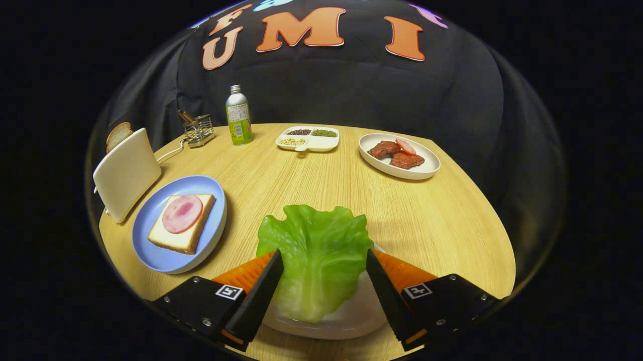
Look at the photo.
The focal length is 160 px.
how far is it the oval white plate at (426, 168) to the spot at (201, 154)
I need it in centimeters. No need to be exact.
I get 62 centimeters.

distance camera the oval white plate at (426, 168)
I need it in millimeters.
The oval white plate at (426, 168) sits about 340 millimeters away.

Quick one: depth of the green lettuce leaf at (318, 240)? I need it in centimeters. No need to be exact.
It's 15 centimeters away.

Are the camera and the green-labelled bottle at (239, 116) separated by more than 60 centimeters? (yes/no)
no

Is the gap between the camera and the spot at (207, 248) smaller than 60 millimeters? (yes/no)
no

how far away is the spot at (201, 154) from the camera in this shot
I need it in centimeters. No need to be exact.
The camera is 38 centimeters from the spot at (201, 154).

